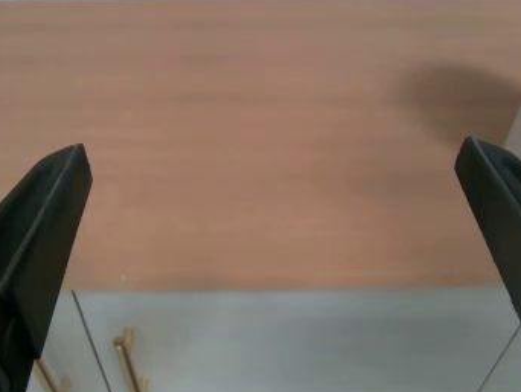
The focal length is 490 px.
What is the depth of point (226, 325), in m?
0.40
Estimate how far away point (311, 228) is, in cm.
39.8
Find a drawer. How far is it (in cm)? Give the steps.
Pixel: (256, 362)
Edges: (103, 363), (496, 360)
Span in pixels = sqrt((496 - 103)^2 + (363 - 360)^2) = 393 px
Physical span: about 37.2 cm
Distance = focal length * physical span / span in pixels = 490 * 37.2 / 393 = 46.4 cm
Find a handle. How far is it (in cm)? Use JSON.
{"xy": [124, 340], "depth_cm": 41.2}
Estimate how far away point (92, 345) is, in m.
0.42
